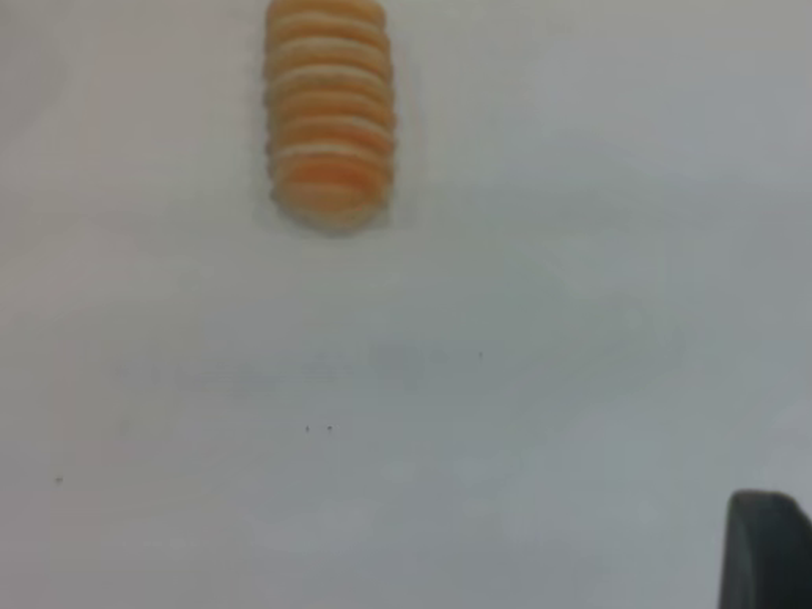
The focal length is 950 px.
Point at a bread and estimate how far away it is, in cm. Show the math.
Location: (331, 101)
Endpoints: (266, 104), (392, 98)
Size in the image = √((392 - 266)² + (104 - 98)²) = 126 px
Actual size ≈ 6.3 cm
Distance from the camera = focal length · actual size / size in the image = 950 · 6.3 / 126 = 47.5 cm
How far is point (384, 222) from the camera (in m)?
0.486
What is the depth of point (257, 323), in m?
0.455
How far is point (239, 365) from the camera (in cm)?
44.5
